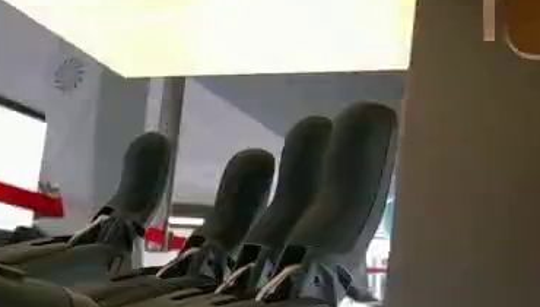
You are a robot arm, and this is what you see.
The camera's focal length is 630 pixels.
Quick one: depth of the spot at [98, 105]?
About 150.4cm from the camera.
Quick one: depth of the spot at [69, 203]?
About 148.3cm from the camera.
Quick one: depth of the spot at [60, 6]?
About 55.8cm from the camera.
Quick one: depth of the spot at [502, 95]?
About 35.3cm from the camera.
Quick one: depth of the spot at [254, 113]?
About 365.0cm from the camera.
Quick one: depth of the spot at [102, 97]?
About 151.6cm from the camera.
